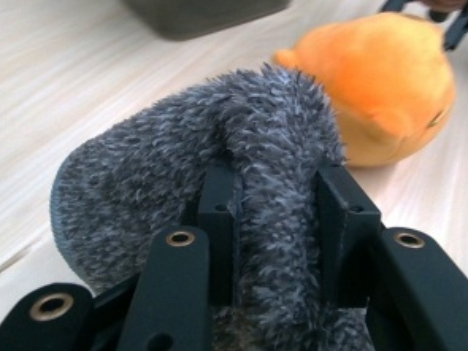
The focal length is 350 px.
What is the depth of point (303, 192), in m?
0.09
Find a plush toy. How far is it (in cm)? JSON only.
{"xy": [375, 56], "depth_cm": 22.4}
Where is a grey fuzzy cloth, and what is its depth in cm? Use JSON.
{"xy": [256, 116], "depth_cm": 10.1}
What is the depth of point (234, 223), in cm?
7.8
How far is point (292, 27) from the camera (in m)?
0.42
